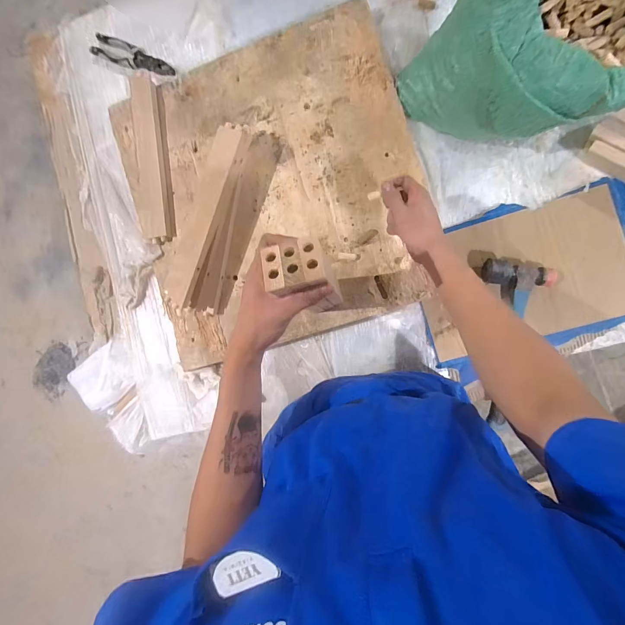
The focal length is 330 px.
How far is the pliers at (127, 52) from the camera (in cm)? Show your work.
Opposite edges: (96, 40), (176, 74)
Real size across the line of sight ≈ 19.4 cm
Size in the image = √((176 - 96)² + (74 - 40)²) = 87 px
Distance = focal length · real size / size in the image = 330 · 19.4 / 87 = 73.6 cm
